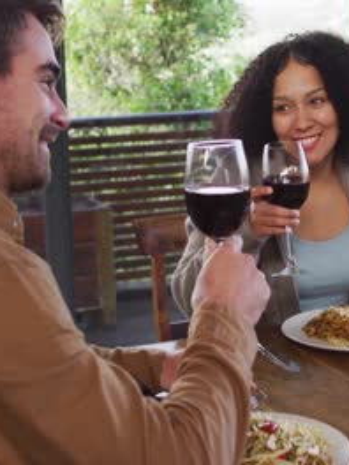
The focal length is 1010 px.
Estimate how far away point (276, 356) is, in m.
1.89
